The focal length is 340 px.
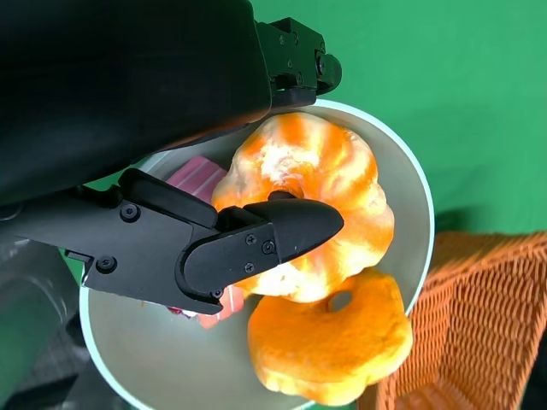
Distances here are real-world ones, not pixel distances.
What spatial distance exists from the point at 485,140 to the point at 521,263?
0.13 meters

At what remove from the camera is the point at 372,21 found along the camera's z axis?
25.0cm

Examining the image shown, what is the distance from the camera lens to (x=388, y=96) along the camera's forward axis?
0.905 feet

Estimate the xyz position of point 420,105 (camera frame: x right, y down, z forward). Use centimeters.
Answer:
(12.2, -8.7, 28.8)

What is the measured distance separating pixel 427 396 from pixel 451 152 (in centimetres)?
31.9

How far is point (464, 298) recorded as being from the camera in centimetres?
39.4

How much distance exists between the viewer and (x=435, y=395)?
1.414 ft

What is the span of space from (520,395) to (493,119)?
0.31 m

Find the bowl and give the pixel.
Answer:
[423,222]

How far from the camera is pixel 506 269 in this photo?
0.35 m

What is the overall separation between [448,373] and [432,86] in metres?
0.37

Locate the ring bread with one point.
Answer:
[342,172]

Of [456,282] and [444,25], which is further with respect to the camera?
[456,282]

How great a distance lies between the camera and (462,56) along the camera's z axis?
0.934 feet

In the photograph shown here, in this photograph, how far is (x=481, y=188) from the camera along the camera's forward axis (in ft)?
1.15

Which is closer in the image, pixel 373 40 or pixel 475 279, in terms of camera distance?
pixel 373 40

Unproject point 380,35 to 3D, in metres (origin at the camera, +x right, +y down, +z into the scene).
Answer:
(0.078, -0.131, 0.256)

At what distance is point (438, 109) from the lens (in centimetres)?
29.6
